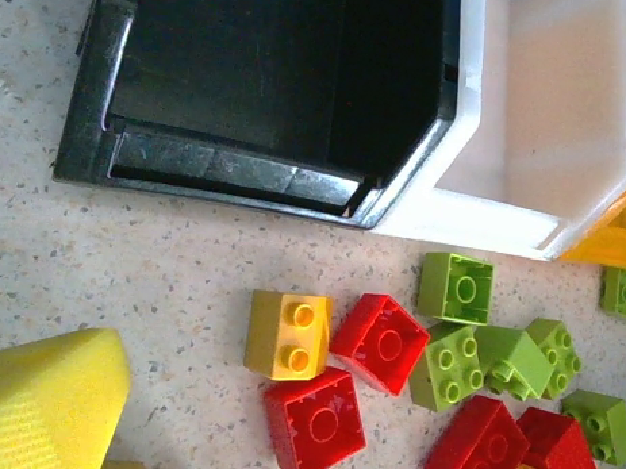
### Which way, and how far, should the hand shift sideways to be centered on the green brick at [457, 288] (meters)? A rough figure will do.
Something like 0.03 m right.

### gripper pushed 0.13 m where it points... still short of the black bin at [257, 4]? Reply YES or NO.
YES.

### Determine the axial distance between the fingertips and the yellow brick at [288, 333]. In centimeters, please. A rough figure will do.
8 cm.

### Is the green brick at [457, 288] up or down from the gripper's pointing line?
To aim directly at the green brick at [457, 288], the end effector must shift, in its own frame, down.

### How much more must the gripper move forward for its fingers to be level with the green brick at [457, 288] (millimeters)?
135 mm in the pointing direction.

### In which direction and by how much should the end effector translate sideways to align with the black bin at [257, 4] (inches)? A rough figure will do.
About 2 in left.

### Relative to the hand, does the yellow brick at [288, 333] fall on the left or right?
Easy: left.

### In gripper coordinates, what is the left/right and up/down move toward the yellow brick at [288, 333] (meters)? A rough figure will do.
It's 0.04 m left and 0.07 m down in the gripper's frame.

